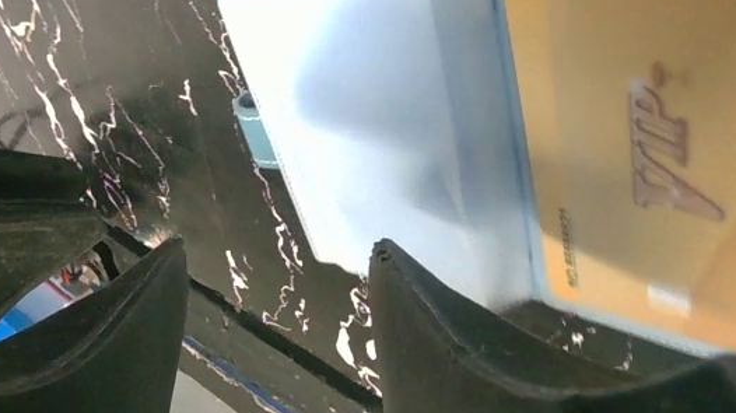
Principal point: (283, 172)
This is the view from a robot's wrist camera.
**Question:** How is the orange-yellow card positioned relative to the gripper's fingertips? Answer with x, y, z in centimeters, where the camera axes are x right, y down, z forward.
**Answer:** (7.1, -3.7, -4.8)

